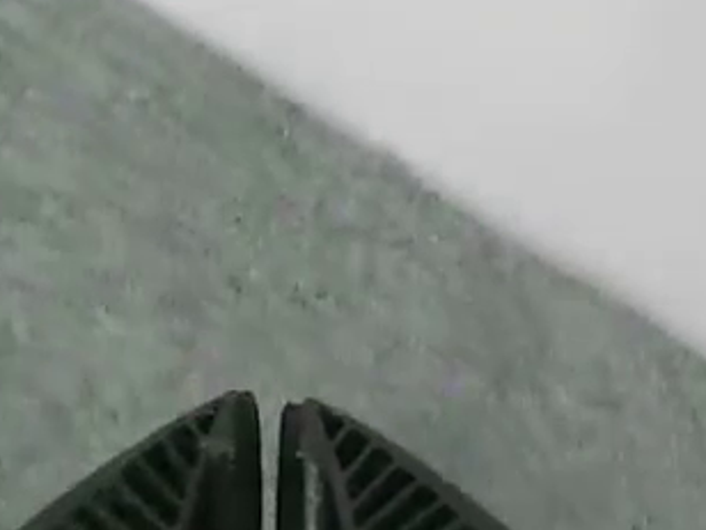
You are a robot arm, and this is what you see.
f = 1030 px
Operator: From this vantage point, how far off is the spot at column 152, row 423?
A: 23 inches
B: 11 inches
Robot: B: 11 inches
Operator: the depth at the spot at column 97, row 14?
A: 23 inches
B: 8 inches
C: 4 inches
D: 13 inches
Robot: D: 13 inches
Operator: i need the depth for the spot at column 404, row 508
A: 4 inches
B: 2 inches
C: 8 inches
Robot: A: 4 inches
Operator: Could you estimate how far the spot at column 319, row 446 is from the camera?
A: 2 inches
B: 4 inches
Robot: B: 4 inches
